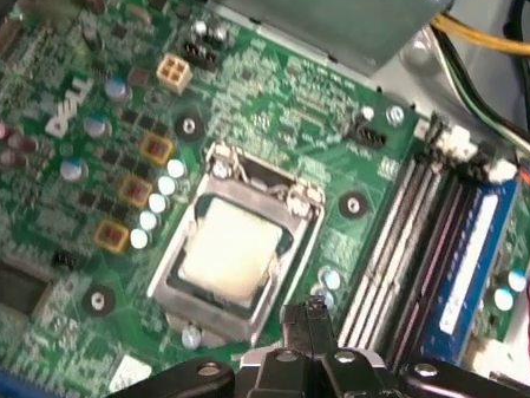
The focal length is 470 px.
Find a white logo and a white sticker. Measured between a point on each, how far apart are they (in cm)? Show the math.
White logo: pixel (79, 90), depth ≈ 19.0 cm
White sticker: pixel (451, 312), depth ≈ 17.1 cm
Offset in the image plane ≈ 16.8 cm
Depth offset = 19.0 - 17.1 = 1.9 cm
Total distance = √(offset in the image plane² + depth offset²) = √(16.8² + 1.9²) = 16.9 cm
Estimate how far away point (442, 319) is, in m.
0.174
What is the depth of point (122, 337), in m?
0.175
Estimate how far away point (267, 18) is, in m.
0.208
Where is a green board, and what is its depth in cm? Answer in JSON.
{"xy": [281, 104], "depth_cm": 20.0}
